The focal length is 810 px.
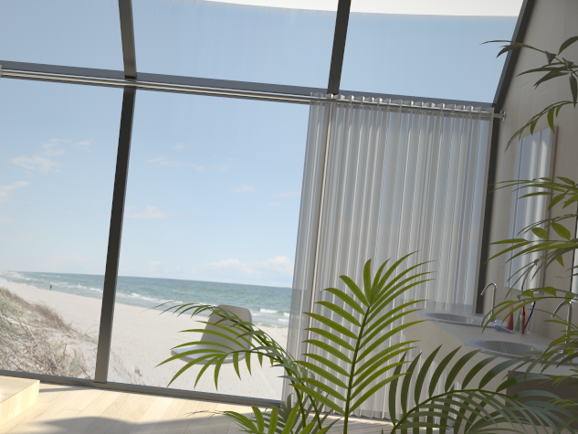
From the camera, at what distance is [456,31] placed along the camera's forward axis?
15351mm

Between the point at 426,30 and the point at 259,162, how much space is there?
13.2ft

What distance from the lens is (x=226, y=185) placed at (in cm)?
1571

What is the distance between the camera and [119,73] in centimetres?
546

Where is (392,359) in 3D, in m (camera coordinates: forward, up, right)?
(5.33, -0.93, 0.67)

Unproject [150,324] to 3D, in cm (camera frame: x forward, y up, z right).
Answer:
(1553, -209, -269)

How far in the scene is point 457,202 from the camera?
17.5 ft

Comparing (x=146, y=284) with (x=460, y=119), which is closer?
(x=460, y=119)

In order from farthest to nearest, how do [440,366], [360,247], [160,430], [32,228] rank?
[32,228]
[360,247]
[160,430]
[440,366]

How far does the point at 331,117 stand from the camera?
17.6 feet

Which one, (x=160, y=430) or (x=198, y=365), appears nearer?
(x=160, y=430)

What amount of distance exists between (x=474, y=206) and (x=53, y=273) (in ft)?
37.0

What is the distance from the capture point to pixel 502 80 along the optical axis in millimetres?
5268

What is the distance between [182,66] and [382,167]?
11.0 metres

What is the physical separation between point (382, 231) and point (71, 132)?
10995 millimetres

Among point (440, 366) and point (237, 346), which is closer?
point (440, 366)

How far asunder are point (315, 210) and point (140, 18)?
37.0 ft

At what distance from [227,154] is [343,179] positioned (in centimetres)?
1058

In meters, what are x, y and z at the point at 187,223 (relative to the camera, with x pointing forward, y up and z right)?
(15.64, -0.12, -1.97)

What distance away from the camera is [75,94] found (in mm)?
15129

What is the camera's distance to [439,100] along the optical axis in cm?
547

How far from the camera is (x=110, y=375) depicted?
1539 cm

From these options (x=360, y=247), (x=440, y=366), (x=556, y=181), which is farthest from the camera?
(x=360, y=247)
